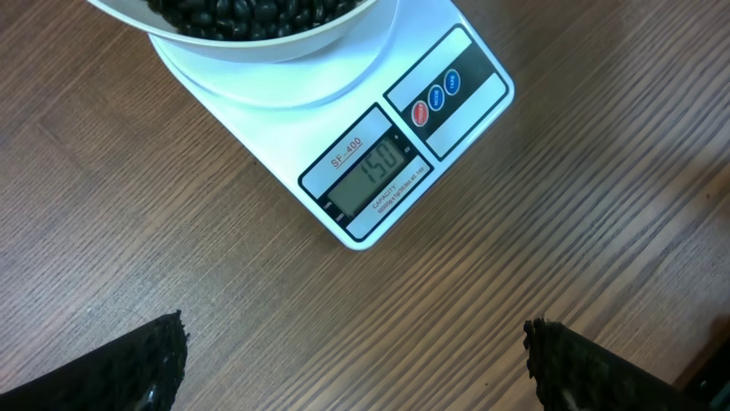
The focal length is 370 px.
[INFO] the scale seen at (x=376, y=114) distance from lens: 0.223m
